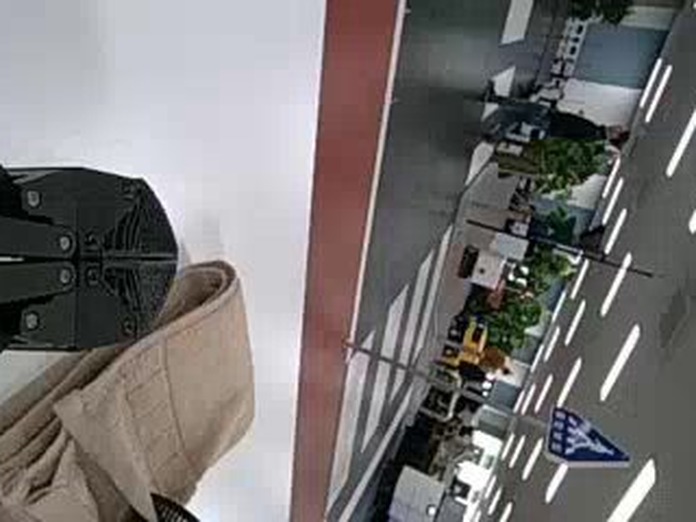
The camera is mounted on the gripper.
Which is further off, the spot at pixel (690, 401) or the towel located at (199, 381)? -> The more distant is the spot at pixel (690, 401).
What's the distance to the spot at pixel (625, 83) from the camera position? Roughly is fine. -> Maybe 1286 centimeters.
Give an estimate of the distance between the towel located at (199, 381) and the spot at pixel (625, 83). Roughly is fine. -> They're about 1544 centimeters apart.
